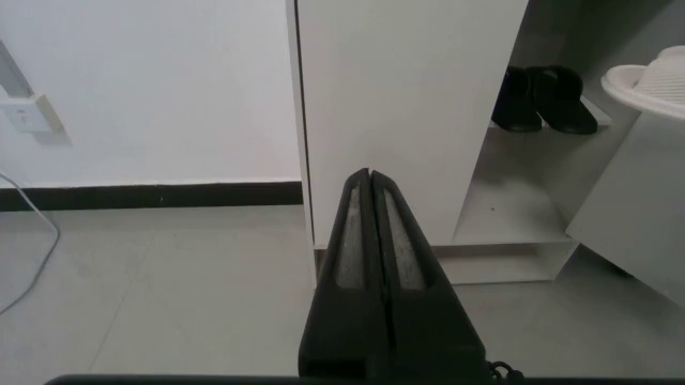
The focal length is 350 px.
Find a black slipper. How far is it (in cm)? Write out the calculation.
Pixel: (558, 81)
Edge pixels: (536, 109), (581, 93)
Span in pixels = √((581 - 536)² + (109 - 93)²) = 48 px
Actual span ≈ 7.3 cm
Distance from the camera = focal length × actual span / span in pixels = 350 × 7.3 / 48 = 53.2 cm
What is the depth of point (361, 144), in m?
0.44
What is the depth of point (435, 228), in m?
0.55
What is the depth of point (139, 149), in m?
0.73
